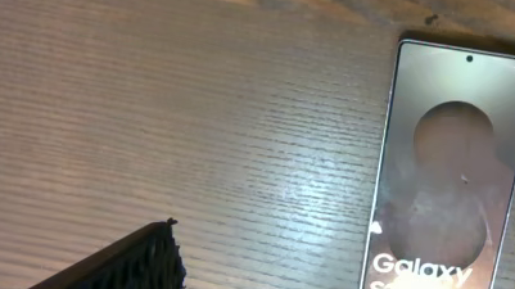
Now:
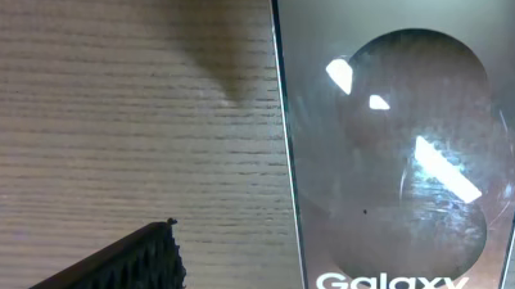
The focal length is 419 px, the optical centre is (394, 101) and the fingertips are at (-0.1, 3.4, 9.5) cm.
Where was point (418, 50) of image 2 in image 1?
[459, 113]
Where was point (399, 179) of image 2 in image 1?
[438, 190]
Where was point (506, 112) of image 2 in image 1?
[502, 155]
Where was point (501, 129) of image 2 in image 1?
[499, 165]
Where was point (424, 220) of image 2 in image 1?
[449, 221]
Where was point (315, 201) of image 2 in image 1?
[389, 198]
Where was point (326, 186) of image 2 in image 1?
[397, 189]
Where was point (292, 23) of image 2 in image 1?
[400, 91]
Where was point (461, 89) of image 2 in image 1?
[479, 137]
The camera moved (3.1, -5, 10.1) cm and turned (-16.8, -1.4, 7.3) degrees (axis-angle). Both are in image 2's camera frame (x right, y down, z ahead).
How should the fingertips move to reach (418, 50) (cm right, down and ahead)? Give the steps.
In image 1: (459, 113)
Lens distortion: small
Corrected for the turn = (459, 113) rotated by (16.8, 1.4, -7.3) degrees = (465, -22)
Parallax in y = -22 - 50 = -72 px
Pixels from centre = -22 - 101 = -123 px
Depth = (focal length * move down - pixels from centre * move ahead) / parallax = (419 * (-5) - (-123) * 10.1) / (-72) = (-2095 - (-1242.3)) / (-72) = -852.7 / (-72) = 11.8 cm
Right of the camera = (x - centre x) * depth / focal length = (418 - 394) * 11.8 / 419 = 0.7 cm
Down from the camera = (y - centre y) * depth / focal length = (50 - 101) * 11.8 / 419 = -1.4 cm
Offset = (right, down, depth) - fingertips = (0.7, -1.4, 11.8) - (-0.1, 3.4, 9.5) = (0.8, -4.8, 2.3) cm
Would the fingertips close on that exact spot? no
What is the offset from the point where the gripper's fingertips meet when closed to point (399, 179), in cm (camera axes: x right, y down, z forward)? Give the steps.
In image 1: (438, 190)
Lens distortion: small
Corrected for the turn = (438, 190) rotated by (16.8, 1.4, -7.3) degrees = (451, 59)
Parallax in y = 59 - 179 = -120 px
Pixels from centre = 59 - 101 = -42 px
Depth = (focal length * move down - pixels from centre * move ahead) / parallax = (419 * (-5) - (-42) * 10.1) / (-120) = (-2095 - (-424.2)) / (-120) = -1670.8 / (-120) = 13.9 cm
Right of the camera = (x - centre x) * depth / focal length = (399 - 394) * 13.9 / 419 = 0.2 cm
Down from the camera = (y - centre y) * depth / focal length = (179 - 101) * 13.9 / 419 = 2.6 cm
Offset = (right, down, depth) - fingertips = (0.2, 2.6, 13.9) - (-0.1, 3.4, 9.5) = (0.3, -0.8, 4.4) cm
Would the fingertips close on that exact spot? no
